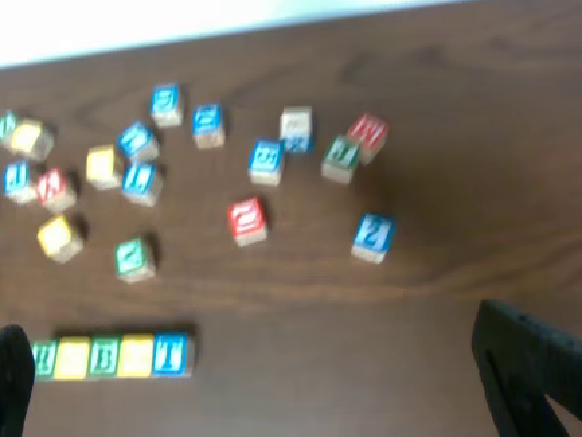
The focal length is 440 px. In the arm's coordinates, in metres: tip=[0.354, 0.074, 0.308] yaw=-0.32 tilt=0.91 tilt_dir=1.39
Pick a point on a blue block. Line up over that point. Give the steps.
Blue block: at (171, 342)
Going straight down, the gripper lands at: (302, 400)
Gap right in the picture ≈ -0.110 m
Gap up in the picture ≈ 0.046 m
Picture right, in the arm's axes = (cos(yaw), sin(yaw)) = (cos(-0.32), sin(-0.32)) = (0.949, -0.315)
Picture up, in the arm's axes = (-sin(yaw), cos(yaw)) = (0.315, 0.949)
Move = gap right × picture right + gap up × picture up = -0.110 × (0.949, -0.315) + 0.046 × (0.315, 0.949) = (-0.090, 0.078) m
New position = tip + move = (0.354, 0.074) + (-0.090, 0.078) = (0.264, 0.152) m
Distance to move = √((-0.090)² + 0.078²) = 0.119 m
Lined up before the move (within 0.02 m)? 0.119 ≥ 0.02, so no
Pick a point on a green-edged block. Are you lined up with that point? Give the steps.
Green-edged block: at (43, 347)
Going straight down, the gripper lands at: (302, 400)
Gap right in the picture ≈ -0.233 m
Gap up in the picture ≈ 0.043 m
Picture right, in the arm's axes = (cos(yaw), sin(yaw)) = (cos(-0.32), sin(-0.32)) = (0.949, -0.315)
Picture up, in the arm's axes = (-sin(yaw), cos(yaw)) = (0.315, 0.949)
Move = gap right × picture right + gap up × picture up = -0.233 × (0.949, -0.315) + 0.043 × (0.315, 0.949) = (-0.208, 0.114) m
New position = tip + move = (0.354, 0.074) + (-0.208, 0.114) = (0.146, 0.188) m
Distance to move = √((-0.208)² + 0.114²) = 0.237 m
Lined up (within 0.02 m)? 0.237 ≥ 0.02, so no
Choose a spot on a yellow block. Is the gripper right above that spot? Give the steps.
Yellow block: at (136, 348)
Going straight down, the gripper lands at: (302, 400)
Gap right in the picture ≈ -0.142 m
Gap up in the picture ≈ 0.040 m
Picture right, in the arm's axes = (cos(yaw), sin(yaw)) = (cos(-0.32), sin(-0.32)) = (0.949, -0.315)
Picture up, in the arm's axes = (-sin(yaw), cos(yaw)) = (0.315, 0.949)
Move = gap right × picture right + gap up × picture up = -0.142 × (0.949, -0.315) + 0.040 × (0.315, 0.949) = (-0.122, 0.083) m
New position = tip + move = (0.354, 0.074) + (-0.122, 0.083) = (0.232, 0.157) m
Distance to move = √((-0.122)² + 0.083²) = 0.148 m
Lined up (within 0.02 m)? 0.148 ≥ 0.02, so no
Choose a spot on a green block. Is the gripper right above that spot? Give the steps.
Green block: at (105, 343)
Going straight down, the gripper lands at: (302, 400)
Gap right in the picture ≈ -0.172 m
Gap up in the picture ≈ 0.045 m
Picture right, in the arm's axes = (cos(yaw), sin(yaw)) = (cos(-0.32), sin(-0.32)) = (0.949, -0.315)
Picture up, in the arm's axes = (-sin(yaw), cos(yaw)) = (0.315, 0.949)
Move = gap right × picture right + gap up × picture up = -0.172 × (0.949, -0.315) + 0.045 × (0.315, 0.949) = (-0.149, 0.097) m
New position = tip + move = (0.354, 0.074) + (-0.149, 0.097) = (0.205, 0.171) m
Distance to move = √((-0.149)² + 0.097²) = 0.178 m
Lined up (within 0.02 m)? 0.178 ≥ 0.02, so no
